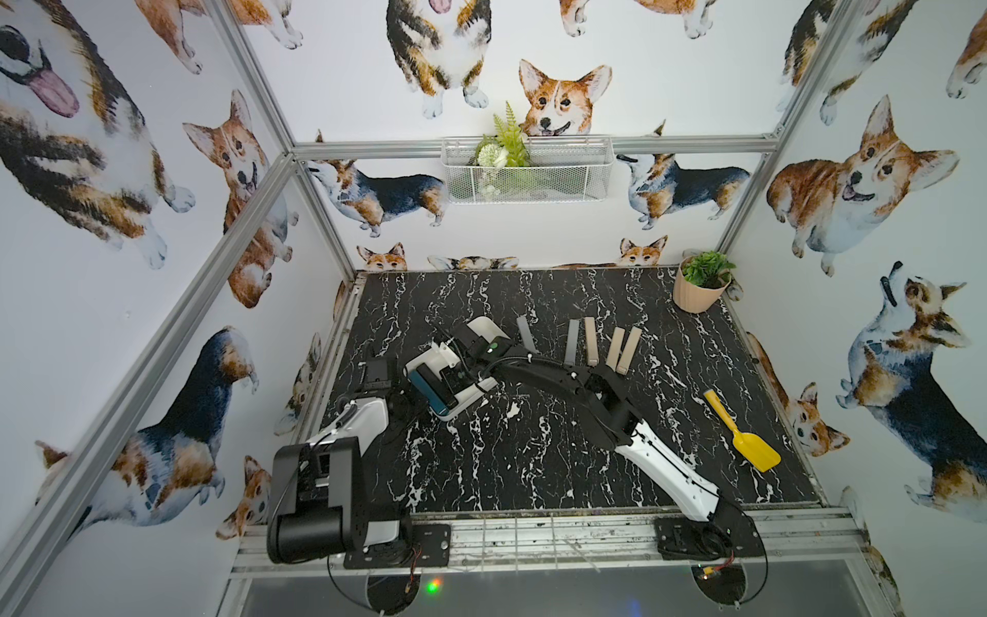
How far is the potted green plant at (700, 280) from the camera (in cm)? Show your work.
Endpoints: (682, 309), (718, 251)
Actual size ~ 18.5 cm
Size in the image = sqrt((718 - 682)**2 + (309 - 251)**2) = 68 px
Focal length ~ 380 px
Distance = focal length * actual size / size in the image = 380 * 18.5 / 68 = 103.4 cm
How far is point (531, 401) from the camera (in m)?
0.953
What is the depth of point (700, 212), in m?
1.130
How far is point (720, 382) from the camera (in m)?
0.987
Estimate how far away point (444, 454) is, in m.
0.872
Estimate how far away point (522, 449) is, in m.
0.877
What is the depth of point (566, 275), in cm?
123.6
